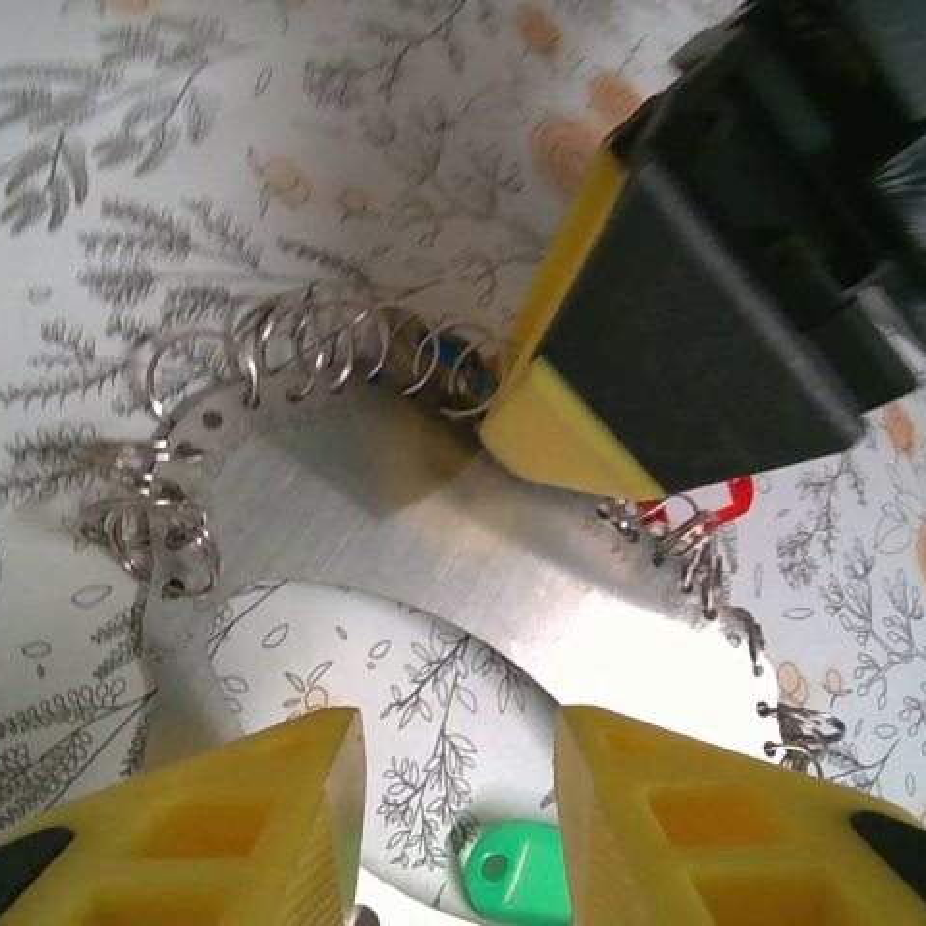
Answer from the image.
Q: Relative to the green key near (516, 871), tell me if the red key near (734, 510) is right or left in the image.
A: Right.
Q: Up or down: which image direction moves the gripper away from the green key near (516, 871)?
A: Up.
Q: In the photo, compared with the green key near (516, 871), is the red key near (734, 510) down or up?
A: Up.
Q: Imagine the robot picked up the green key near (516, 871) and placed it at the red key near (734, 510). Would it have moved the object closer to the camera or farther from the camera?
A: Farther.
